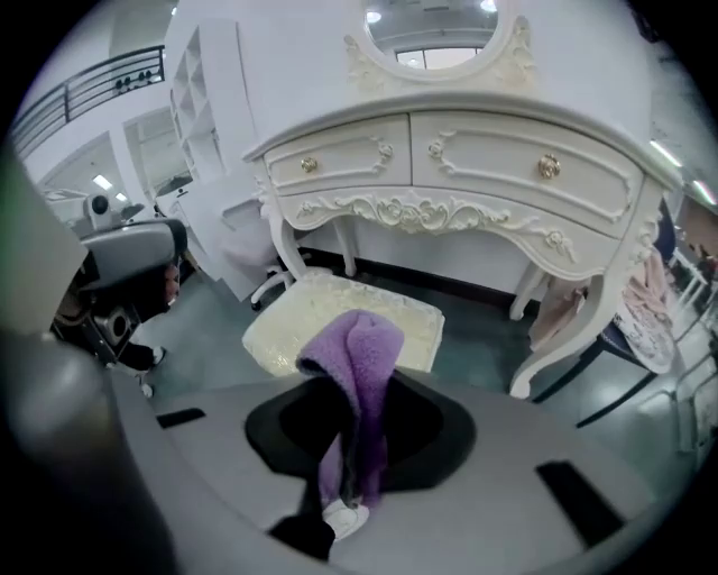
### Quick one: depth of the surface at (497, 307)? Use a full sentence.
The estimated depth of the surface at (497, 307) from the camera is 73.2 cm.

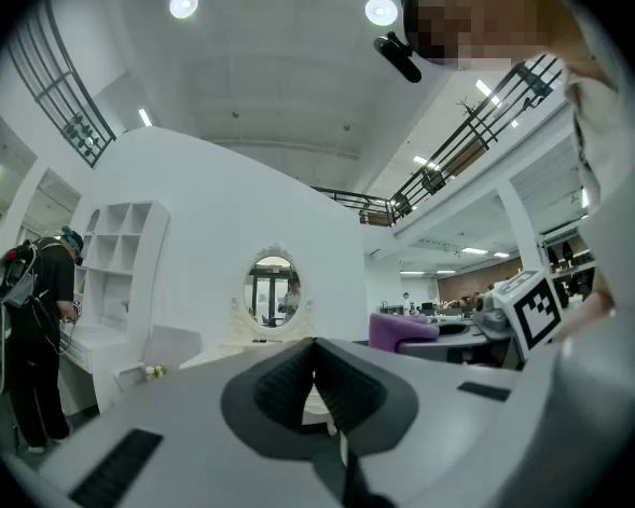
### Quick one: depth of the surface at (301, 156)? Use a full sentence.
The estimated depth of the surface at (301, 156) from the camera is 452.2 cm.

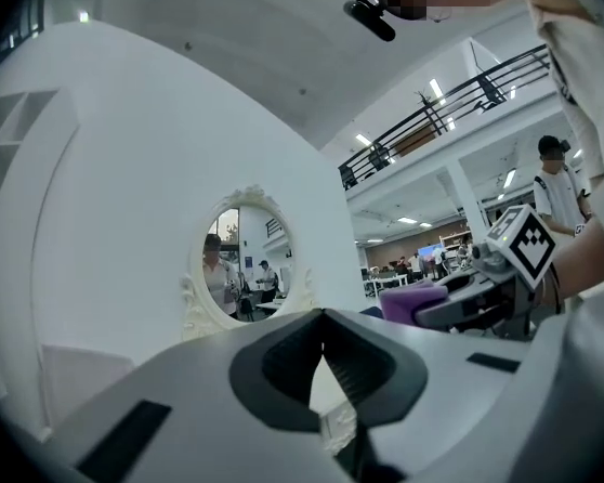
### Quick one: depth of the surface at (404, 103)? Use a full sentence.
The estimated depth of the surface at (404, 103) from the camera is 271.4 cm.

